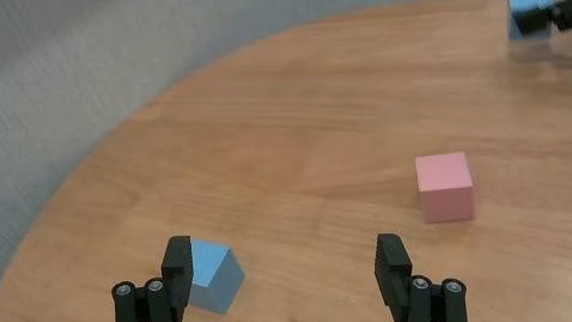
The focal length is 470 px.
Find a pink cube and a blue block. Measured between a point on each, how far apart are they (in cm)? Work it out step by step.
Pink cube: pixel (444, 176), depth: about 28.3 cm
Blue block: pixel (218, 277), depth: about 28.4 cm
Offset in the image plane: about 15.0 cm
Depth offset = 28.4 - 28.3 = 0.1 cm
Total distance = sqrt(offset in the image plane^2 + depth offset^2) = sqrt(15.0^2 + 0.1^2) = 15.0 cm
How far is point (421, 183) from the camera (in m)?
0.285
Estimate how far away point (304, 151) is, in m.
0.392
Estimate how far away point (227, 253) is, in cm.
29.2
